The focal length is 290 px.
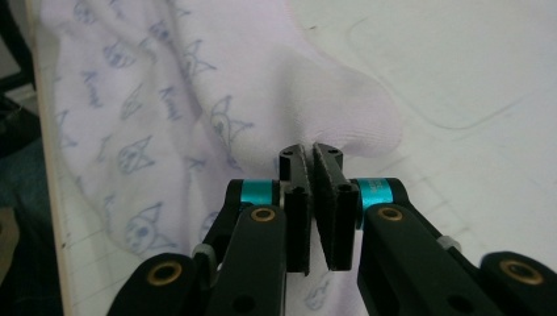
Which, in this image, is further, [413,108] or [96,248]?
[413,108]

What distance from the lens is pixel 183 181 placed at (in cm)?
16.5

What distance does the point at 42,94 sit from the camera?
26.1 centimetres

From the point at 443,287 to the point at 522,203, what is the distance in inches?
7.24

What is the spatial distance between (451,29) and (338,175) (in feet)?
0.836

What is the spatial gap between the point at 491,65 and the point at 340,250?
246 mm

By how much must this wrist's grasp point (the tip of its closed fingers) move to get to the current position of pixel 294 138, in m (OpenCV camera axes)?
(-0.001, -0.016, 0.026)

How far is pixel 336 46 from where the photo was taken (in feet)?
0.853

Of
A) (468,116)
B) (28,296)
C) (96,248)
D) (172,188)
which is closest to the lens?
(172,188)

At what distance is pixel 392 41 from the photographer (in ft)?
0.847

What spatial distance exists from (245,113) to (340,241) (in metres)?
0.085

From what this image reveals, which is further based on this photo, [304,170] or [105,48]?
[105,48]

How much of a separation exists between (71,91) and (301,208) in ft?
0.683

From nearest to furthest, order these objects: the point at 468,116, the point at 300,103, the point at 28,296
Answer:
1. the point at 300,103
2. the point at 468,116
3. the point at 28,296

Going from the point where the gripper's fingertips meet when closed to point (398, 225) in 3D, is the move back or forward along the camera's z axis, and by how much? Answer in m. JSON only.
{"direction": "back", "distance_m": 0.047}

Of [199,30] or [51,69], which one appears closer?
[199,30]

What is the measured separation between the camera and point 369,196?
8.2 cm

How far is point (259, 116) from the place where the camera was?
144 mm

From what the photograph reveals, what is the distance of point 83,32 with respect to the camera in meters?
0.225

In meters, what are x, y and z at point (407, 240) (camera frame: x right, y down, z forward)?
(0.028, 0.018, 0.060)

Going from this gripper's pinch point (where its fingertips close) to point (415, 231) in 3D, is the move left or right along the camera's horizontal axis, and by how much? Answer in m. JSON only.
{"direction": "right", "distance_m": 0.022}

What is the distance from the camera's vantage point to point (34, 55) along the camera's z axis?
11.46 inches

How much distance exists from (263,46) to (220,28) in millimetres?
30

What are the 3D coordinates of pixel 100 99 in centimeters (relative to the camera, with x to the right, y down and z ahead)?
(-12.6, -4.1, 20.2)

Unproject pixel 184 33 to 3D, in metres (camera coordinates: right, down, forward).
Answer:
(-0.056, -0.074, 0.170)

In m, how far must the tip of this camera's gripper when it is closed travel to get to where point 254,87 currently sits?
0.064

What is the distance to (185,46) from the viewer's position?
16.7 centimetres
